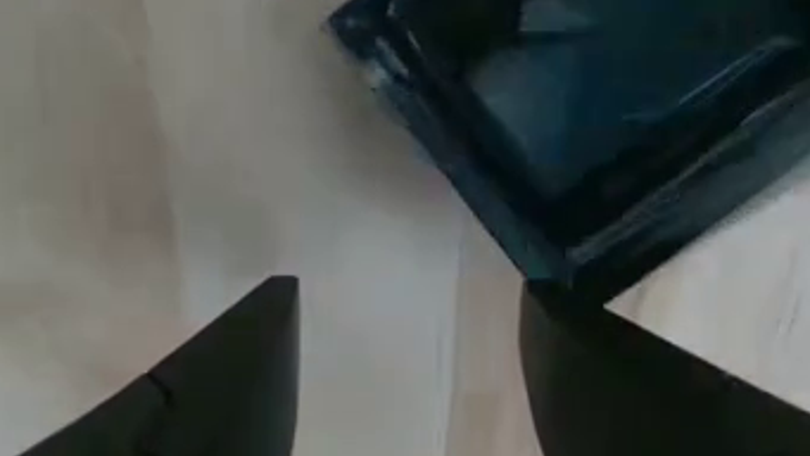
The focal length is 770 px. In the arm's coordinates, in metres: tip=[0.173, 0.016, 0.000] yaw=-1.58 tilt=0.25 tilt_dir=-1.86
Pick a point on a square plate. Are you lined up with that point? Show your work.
Square plate: at (649, 29)
Spot straight below the gripper: (385, 263)
Error right in the image ≈ 0.034 m
Error up in the image ≈ 0.038 m
Image right, in the arm's axes = (cos(yaw), sin(yaw)) = (cos(-1.58), sin(-1.58)) = (-0.009, -1.000)
Image up, in the arm's axes = (-sin(yaw), cos(yaw)) = (1.000, -0.009)
Move = error right × image right + error up × image up = 0.034 × (-0.009, -1.000) + 0.038 × (1.000, -0.009) = (0.038, -0.034) m
Target = tip + move = (0.173, 0.016) + (0.038, -0.034) = (0.211, -0.018) m
Distance to move = √(0.038² + (-0.034)²) = 0.051 m
Lined up (within 0.02 m)? 0.051 ≥ 0.02, so no
